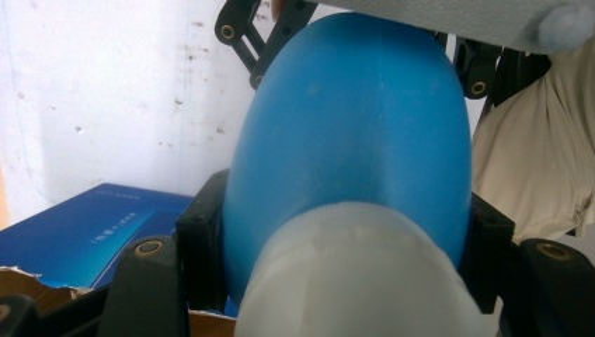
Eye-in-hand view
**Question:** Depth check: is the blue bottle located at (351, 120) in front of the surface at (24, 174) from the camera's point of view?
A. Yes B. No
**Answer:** A

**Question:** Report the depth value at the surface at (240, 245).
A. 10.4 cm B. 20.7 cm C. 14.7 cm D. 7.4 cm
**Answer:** D

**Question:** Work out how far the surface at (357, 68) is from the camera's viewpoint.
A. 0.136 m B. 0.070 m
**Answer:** B

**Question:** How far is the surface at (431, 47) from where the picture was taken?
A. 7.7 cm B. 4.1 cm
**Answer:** A

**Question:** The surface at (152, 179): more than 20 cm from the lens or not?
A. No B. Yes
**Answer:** B

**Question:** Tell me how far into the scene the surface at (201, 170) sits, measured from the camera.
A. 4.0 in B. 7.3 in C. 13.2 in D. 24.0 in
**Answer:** C

